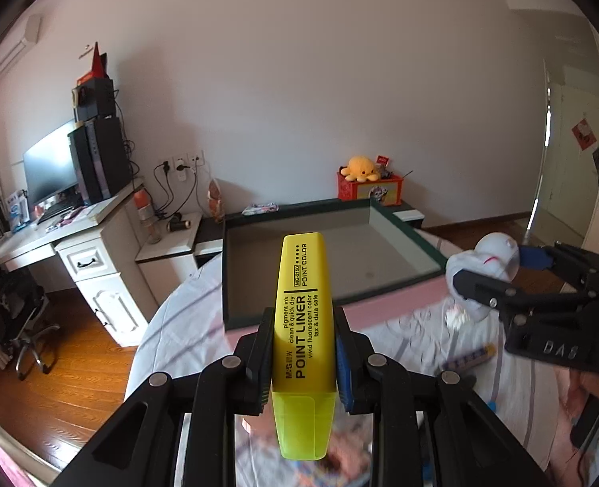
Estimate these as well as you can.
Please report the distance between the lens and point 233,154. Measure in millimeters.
About 1217 mm from the camera.
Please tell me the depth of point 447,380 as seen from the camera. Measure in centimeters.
That's 5.7 cm.
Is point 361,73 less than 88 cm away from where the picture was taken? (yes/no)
No
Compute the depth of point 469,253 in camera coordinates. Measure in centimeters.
Somewhere near 14.6 cm.
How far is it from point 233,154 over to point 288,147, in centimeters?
Best guess: 29.8 cm.
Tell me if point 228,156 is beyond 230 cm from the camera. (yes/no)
No
